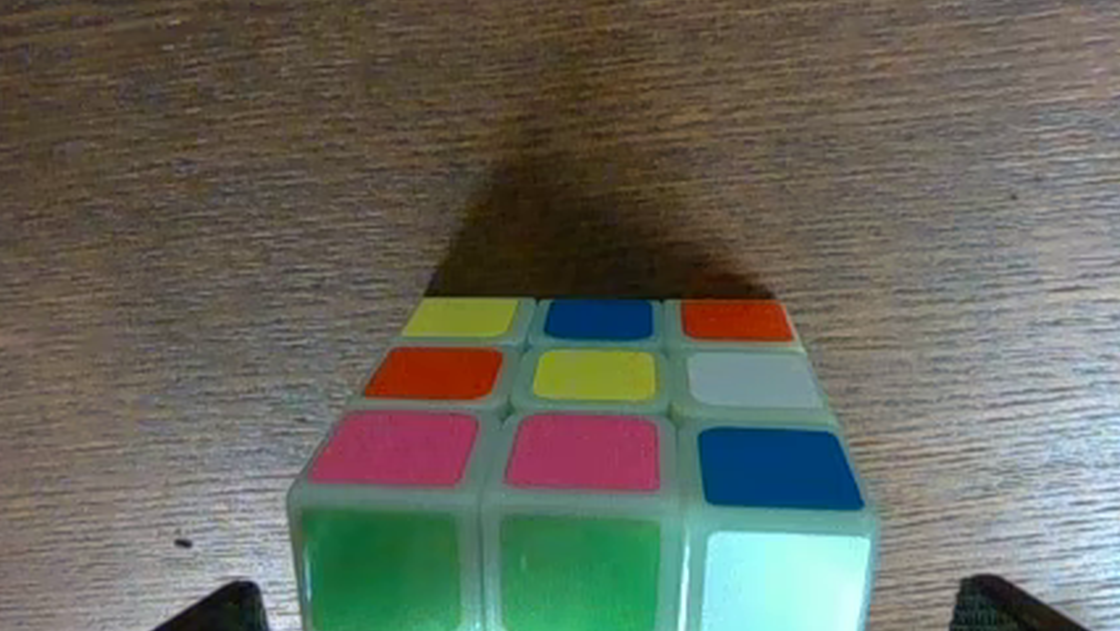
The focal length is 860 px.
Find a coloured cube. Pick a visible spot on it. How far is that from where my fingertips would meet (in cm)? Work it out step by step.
Where the fingertips would meet: pixel (613, 625), depth ~ 9.5 cm
Coloured cube: pixel (784, 527), depth ~ 7.8 cm
Ahead = object depth - fingertip depth = 7.8 - 9.5 = -1.7 cm
Right of the fingertips ~ 1.6 cm
Down from the fingertips ~ -1.5 cm
Distance = sqrt(ahead**2 + right**2 + down**2) = sqrt((-1.7)**2 + 1.6**2 + (-1.5)**2) = 2.8 cm
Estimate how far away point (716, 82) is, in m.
0.12
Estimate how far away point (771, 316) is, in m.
0.13
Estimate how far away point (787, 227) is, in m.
0.13
